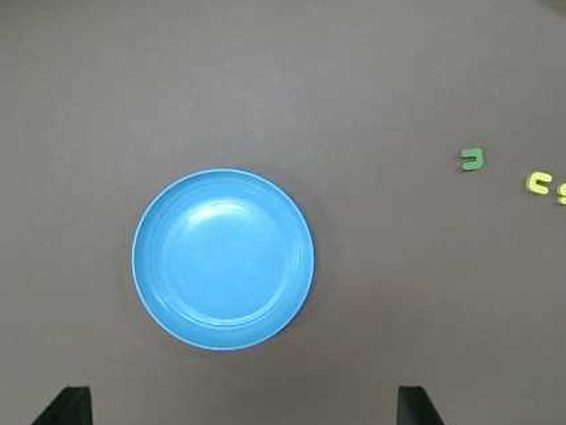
Would the gripper still be short of the blue plate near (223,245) after advancing 7 inches in the direction it points? Return a boolean.
Answer: true
The blue plate is on the left or the right of the end effector?
Answer: left
